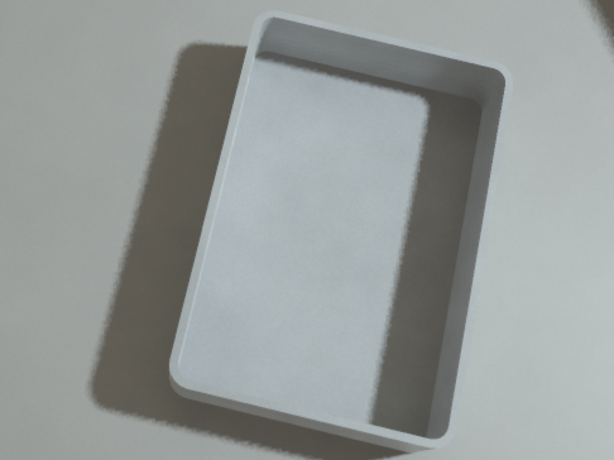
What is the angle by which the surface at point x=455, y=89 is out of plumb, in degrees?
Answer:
2 deg
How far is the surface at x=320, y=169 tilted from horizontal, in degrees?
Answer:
0 deg
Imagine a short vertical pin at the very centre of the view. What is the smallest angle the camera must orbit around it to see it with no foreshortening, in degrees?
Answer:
74 deg
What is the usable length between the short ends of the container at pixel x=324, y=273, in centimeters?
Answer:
12.2 centimeters
